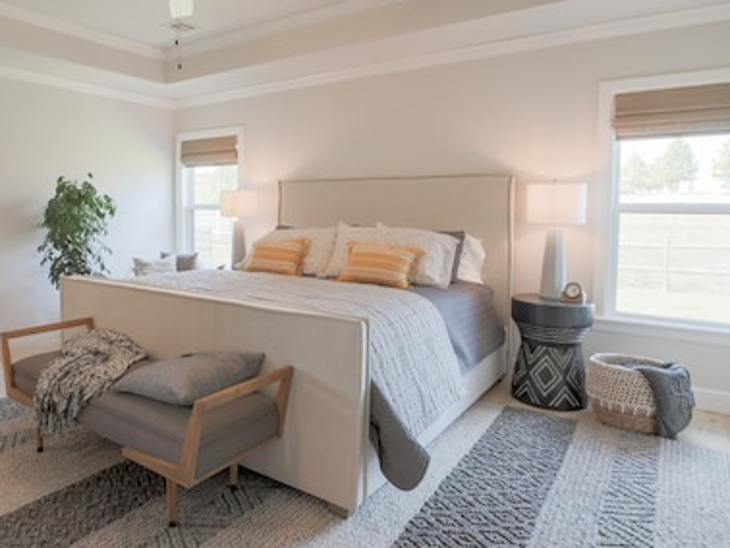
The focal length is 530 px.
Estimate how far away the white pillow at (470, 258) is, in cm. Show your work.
Opposite edges: (474, 235), (467, 282)
True size ≈ 34.1 cm
Size in pixels = √((474 - 467)² + (282 - 235)²) = 48 px
Depth = focal length · true size / size in pixels = 530 · 34.1 / 48 = 376.5 cm
